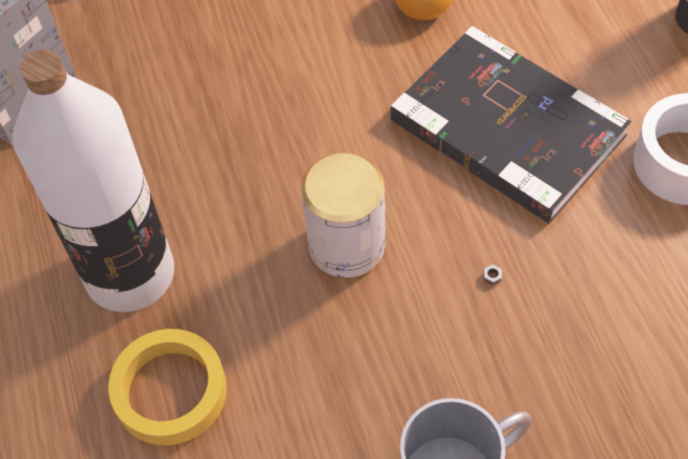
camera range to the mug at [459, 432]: 95.2 centimetres.
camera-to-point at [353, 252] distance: 101.4 centimetres.
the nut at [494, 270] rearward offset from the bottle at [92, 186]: 18.1 centimetres.
